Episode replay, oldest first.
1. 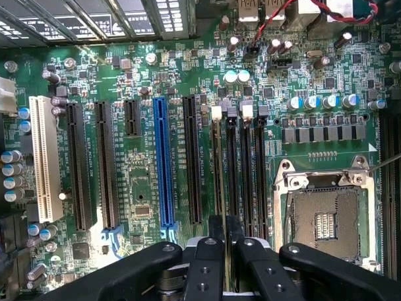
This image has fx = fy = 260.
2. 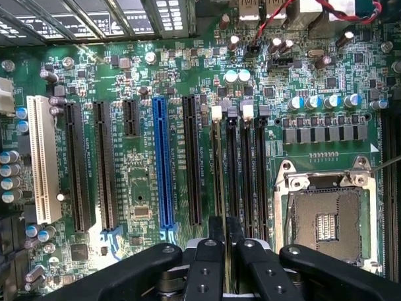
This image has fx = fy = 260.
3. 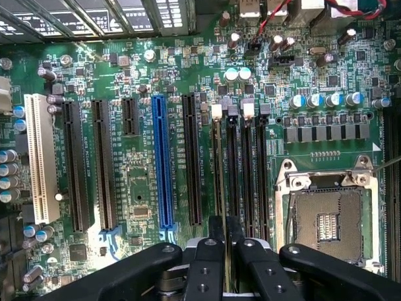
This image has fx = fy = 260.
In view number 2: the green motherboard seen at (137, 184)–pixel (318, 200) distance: 13.3 centimetres
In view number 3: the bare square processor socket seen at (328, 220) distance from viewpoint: 18.6 centimetres
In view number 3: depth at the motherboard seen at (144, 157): 18.6 centimetres
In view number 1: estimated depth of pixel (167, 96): 18.9 centimetres
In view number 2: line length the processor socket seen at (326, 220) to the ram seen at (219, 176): 8.6 centimetres
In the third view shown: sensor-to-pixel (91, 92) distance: 18.4 centimetres
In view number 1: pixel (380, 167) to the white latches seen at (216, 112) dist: 13.2 centimetres
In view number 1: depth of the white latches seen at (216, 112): 17.2 centimetres
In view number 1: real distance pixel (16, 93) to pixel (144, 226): 13.4 centimetres
